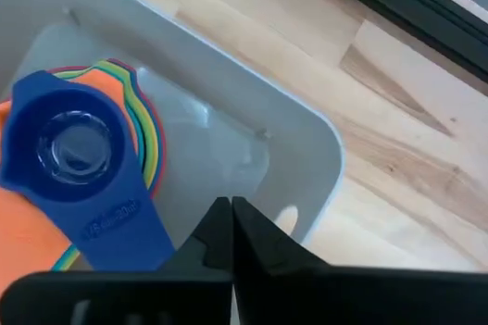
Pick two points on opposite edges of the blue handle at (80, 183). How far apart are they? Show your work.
Actual span: about 5.2 cm
Endpoints: (50, 219), (128, 129)
Apparent span = sqrt((128 - 50)^2 + (219 - 129)^2) = 119 px
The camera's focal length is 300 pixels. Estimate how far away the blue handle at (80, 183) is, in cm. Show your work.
Distance from the camera = focal length * actual span / apparent span = 300 * 5.2 / 119 = 13.1 cm
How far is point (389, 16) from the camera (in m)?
0.21
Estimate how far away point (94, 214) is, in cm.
13.5
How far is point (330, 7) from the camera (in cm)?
20.6
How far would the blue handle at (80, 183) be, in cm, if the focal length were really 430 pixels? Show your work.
Distance from the camera = focal length * actual span / apparent span = 430 * 5.2 / 119 = 18.8 cm
